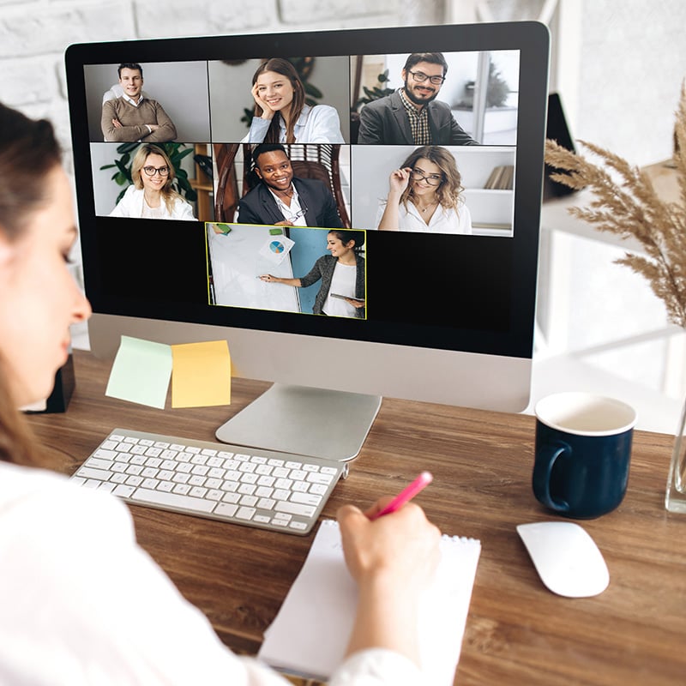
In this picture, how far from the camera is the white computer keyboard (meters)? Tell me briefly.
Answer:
Around 1.48 meters.
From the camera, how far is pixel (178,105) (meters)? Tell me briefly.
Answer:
Pixel (178,105) sits about 1.50 meters away.
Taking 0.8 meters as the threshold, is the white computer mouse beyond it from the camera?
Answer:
yes
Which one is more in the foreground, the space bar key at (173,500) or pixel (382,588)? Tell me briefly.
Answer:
Pixel (382,588), by the look of it.
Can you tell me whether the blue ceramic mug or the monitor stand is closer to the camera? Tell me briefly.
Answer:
The blue ceramic mug is in front.
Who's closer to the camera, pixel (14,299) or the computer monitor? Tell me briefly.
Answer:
Pixel (14,299) is closer.
